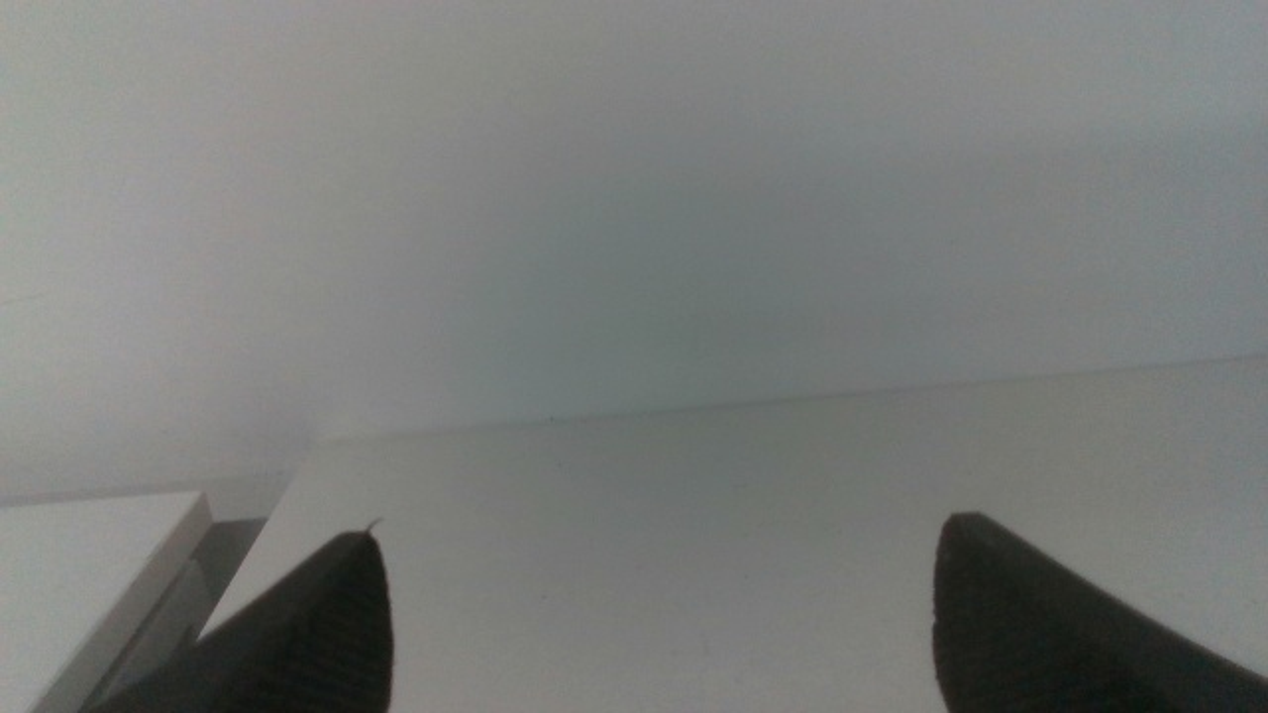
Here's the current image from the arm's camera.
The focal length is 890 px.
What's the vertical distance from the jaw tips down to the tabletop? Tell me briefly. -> The tool tip's height over the tabletop is 8.4 inches.
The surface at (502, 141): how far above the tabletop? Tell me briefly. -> Measured up from the tabletop, the surface at (502, 141) is at 8.1 inches.
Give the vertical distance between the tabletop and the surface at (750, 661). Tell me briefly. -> Measured up from the tabletop, the surface at (750, 661) is at 0.0 inches.
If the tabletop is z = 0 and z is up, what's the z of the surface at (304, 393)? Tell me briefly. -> Measured up from the tabletop, the surface at (304, 393) is at 1.6 inches.
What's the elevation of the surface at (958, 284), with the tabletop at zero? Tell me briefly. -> Measured up from the tabletop, the surface at (958, 284) is at 3.0 inches.
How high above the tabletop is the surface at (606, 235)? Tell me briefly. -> Measured up from the tabletop, the surface at (606, 235) is at 5.4 inches.
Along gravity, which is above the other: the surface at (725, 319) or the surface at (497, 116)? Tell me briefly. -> The one that's higher is the surface at (497, 116).
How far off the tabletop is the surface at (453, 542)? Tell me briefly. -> Measured up from the tabletop, the surface at (453, 542) is at 0.0 inches.
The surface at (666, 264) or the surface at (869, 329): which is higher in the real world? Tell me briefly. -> The one that's higher is the surface at (666, 264).
